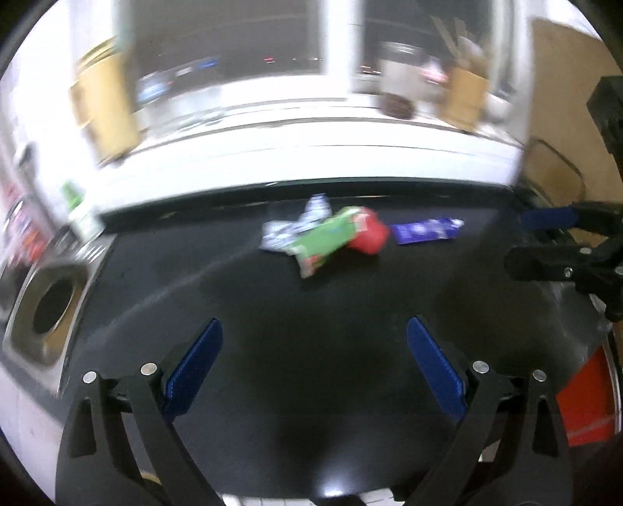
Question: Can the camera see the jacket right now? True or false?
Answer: False.

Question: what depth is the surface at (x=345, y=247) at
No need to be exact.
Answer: 0.40 meters or so.

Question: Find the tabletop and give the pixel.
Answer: (x=312, y=370)

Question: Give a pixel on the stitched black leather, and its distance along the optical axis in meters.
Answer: I can't see the stitched black leather here.

